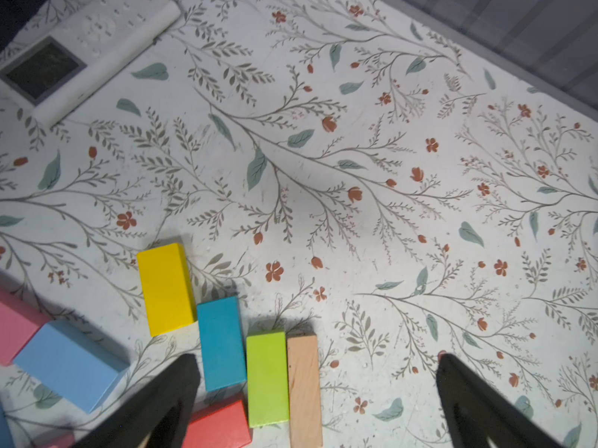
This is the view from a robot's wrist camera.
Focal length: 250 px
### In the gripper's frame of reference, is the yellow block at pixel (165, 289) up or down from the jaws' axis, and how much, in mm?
For the arm to point straight at the yellow block at pixel (165, 289), its up/down shift in the gripper's frame is 41 mm down.

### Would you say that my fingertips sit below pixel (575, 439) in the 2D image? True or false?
False.

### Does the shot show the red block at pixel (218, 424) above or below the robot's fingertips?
The red block at pixel (218, 424) appears below the robot's fingertips in the shot.

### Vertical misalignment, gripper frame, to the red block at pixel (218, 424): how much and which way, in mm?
Move 116 mm down.

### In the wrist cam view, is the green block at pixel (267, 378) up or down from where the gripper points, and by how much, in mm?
Target offset 99 mm down.

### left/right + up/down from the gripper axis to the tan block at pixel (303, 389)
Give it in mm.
You'd go 10 mm to the left and 110 mm down.

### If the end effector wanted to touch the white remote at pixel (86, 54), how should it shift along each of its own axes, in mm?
193 mm to the left, 112 mm up and 187 mm forward in the gripper frame.

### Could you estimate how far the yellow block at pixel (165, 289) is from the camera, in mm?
Depth: 192 mm.

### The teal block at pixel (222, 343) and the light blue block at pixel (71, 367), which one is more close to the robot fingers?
My pick is the teal block.

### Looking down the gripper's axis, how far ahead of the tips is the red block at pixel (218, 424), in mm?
It's 38 mm.

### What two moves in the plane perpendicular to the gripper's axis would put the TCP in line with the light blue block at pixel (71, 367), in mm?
Aligning the claw with the light blue block at pixel (71, 367) in the tool frame takes 168 mm to the left and 72 mm down.

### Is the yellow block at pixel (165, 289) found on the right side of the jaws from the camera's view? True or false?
false

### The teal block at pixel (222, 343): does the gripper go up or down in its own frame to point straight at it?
In the gripper's own frame, pointing straight at the teal block at pixel (222, 343) requires the gripper to move down.

